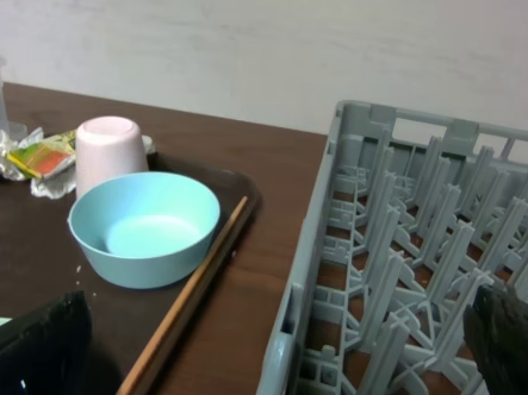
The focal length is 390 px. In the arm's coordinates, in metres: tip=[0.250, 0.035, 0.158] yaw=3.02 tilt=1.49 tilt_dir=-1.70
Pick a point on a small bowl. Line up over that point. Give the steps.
Small bowl: at (144, 218)
Where the gripper would land: below the image
Gap right in the image ≈ -0.113 m
Gap up in the image ≈ 0.240 m
Image right, in the arm's axes = (cos(yaw), sin(yaw)) = (cos(3.02), sin(3.02)) = (-0.993, 0.121)
Image up, in the arm's axes = (-sin(yaw), cos(yaw)) = (-0.121, -0.993)
Move = gap right × image right + gap up × image up = -0.113 × (-0.993, 0.121) + 0.240 × (-0.121, -0.993) = (0.083, -0.252) m
New position = tip + move = (0.250, 0.035) + (0.083, -0.252) = (0.333, -0.217) m
Length of the move = √(0.083² + (-0.252)²) = 0.265 m
Lined up before moving (within 0.02 m)? 0.265 ≥ 0.02, so no
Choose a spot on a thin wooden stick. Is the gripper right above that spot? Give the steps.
Thin wooden stick: at (141, 365)
Where the gripper would land: below the image
Gap right in the image ≈ -0.071 m
Gap up in the image ≈ 0.089 m
Image right, in the arm's axes = (cos(yaw), sin(yaw)) = (cos(3.02), sin(3.02)) = (-0.993, 0.121)
Image up, in the arm's axes = (-sin(yaw), cos(yaw)) = (-0.121, -0.993)
Move = gap right × image right + gap up × image up = -0.071 × (-0.993, 0.121) + 0.089 × (-0.121, -0.993) = (0.060, -0.097) m
New position = tip + move = (0.250, 0.035) + (0.060, -0.097) = (0.310, -0.062) m
Length of the move = √(0.060² + (-0.097)²) = 0.114 m
Lined up (within 0.02 m)? 0.114 ≥ 0.02, so no
